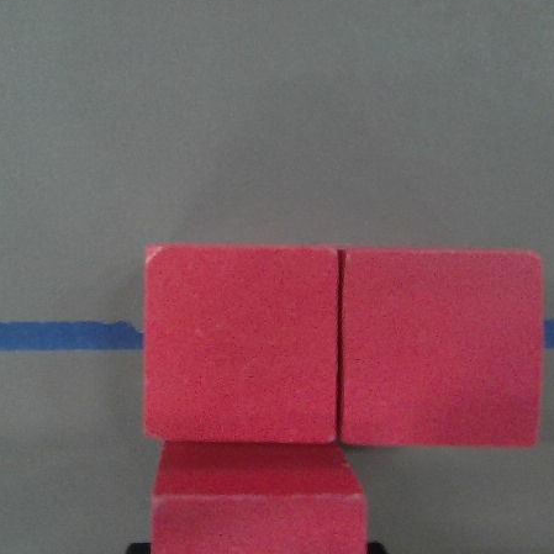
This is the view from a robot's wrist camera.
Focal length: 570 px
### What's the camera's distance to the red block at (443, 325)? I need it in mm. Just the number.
146

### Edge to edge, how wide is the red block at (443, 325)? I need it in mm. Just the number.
51

